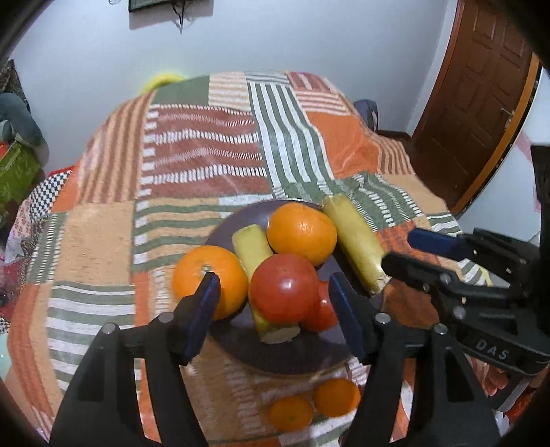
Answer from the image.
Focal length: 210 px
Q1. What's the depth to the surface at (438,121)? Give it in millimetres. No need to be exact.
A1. 1367

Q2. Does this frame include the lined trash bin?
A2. No

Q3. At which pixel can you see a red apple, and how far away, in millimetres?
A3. (283,289), 130 millimetres

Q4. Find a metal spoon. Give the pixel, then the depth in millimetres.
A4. No metal spoon in view

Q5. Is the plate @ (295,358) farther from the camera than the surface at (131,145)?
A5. No

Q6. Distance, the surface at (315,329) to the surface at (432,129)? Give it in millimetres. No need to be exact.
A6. 2201

